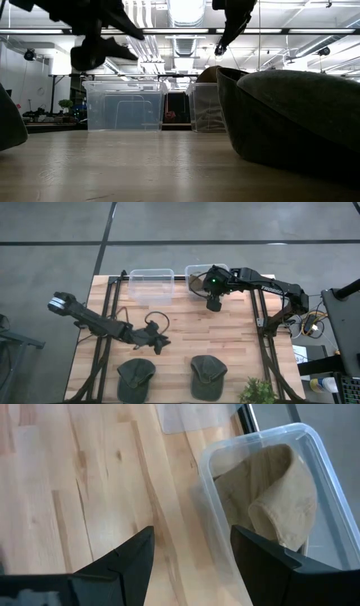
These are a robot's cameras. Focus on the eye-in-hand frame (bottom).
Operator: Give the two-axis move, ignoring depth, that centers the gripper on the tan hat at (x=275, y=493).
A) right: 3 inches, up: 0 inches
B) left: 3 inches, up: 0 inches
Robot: A)
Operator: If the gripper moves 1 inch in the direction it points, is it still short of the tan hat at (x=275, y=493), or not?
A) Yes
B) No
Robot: A)
